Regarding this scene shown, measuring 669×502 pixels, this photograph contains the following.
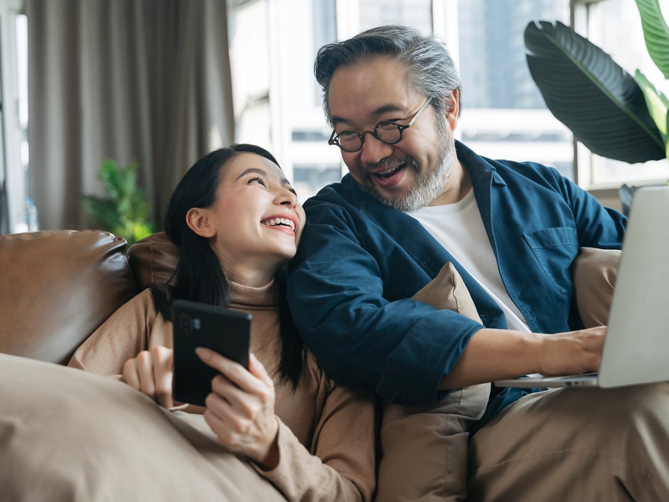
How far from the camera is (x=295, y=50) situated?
197 inches

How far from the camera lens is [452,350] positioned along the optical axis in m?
1.18

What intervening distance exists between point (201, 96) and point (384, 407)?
4286mm

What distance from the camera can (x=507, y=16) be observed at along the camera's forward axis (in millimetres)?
4604

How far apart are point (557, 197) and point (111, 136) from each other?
4.60 m

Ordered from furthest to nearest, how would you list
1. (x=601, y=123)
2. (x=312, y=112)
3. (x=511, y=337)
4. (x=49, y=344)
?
1. (x=312, y=112)
2. (x=601, y=123)
3. (x=49, y=344)
4. (x=511, y=337)

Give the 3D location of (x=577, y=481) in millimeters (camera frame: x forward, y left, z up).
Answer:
(1095, -368, -350)

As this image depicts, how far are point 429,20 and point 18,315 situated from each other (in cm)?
331

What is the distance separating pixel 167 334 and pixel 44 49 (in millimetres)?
4717

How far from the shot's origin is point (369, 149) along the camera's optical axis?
1.70 m

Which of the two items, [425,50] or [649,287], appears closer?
[649,287]

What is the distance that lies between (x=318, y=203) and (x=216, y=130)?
363 cm

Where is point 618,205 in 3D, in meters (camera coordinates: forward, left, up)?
(3.16, -1.25, 0.20)

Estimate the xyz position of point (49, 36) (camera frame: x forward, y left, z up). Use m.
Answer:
(5.48, 2.14, 1.61)

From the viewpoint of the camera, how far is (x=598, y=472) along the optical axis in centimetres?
107

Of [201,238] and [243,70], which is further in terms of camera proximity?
[243,70]

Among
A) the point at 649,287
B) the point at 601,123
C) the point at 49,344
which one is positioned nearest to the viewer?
the point at 649,287

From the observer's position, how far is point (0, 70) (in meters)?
5.01

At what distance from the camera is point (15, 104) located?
562 cm

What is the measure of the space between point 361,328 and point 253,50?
4334 millimetres

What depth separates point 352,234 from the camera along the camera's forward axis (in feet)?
5.19

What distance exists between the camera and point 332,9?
15.0 feet

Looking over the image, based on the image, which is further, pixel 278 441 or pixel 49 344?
pixel 49 344
